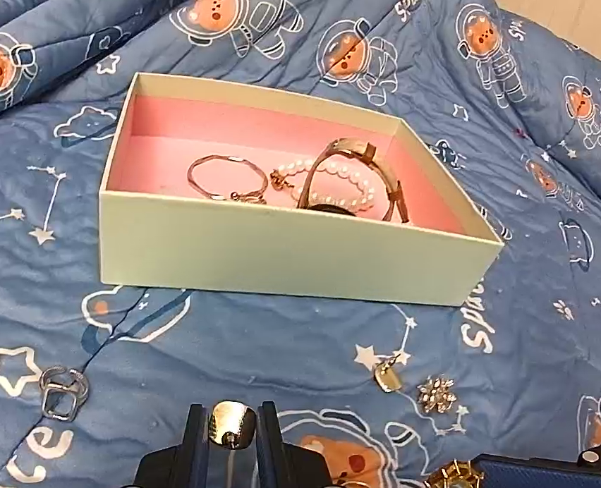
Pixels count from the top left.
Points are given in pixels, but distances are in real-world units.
**Let me check the distance from the point at (183, 217) to the point at (599, 264). No need to be exact.**
around 16 inches

**What is the depth value of the point at (441, 302)? No need to be exact.**
around 9 inches

**From the camera, how far is the point at (420, 95)? No need to be exact.**
around 18 inches

**How far into the scene is the point at (357, 187), counting from the camera? No need to be exact.**
around 12 inches

**Quick check: how far is the point at (357, 187) from the point at (441, 302)? No need to be exact.**
around 4 inches

**How far is the point at (599, 264) beyond the point at (59, 400) as seen from the camera? No need to be exact.**
around 9 inches

